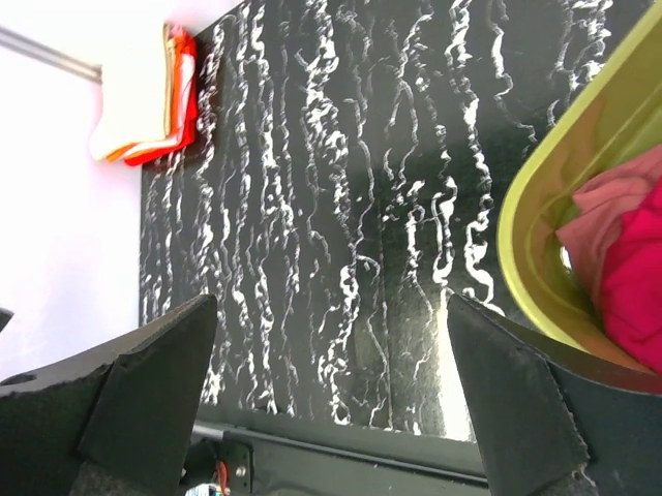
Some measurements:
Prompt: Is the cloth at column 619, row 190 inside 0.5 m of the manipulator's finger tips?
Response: Yes.

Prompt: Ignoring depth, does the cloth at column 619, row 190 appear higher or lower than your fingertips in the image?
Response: Higher.

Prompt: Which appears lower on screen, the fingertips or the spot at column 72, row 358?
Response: The spot at column 72, row 358.

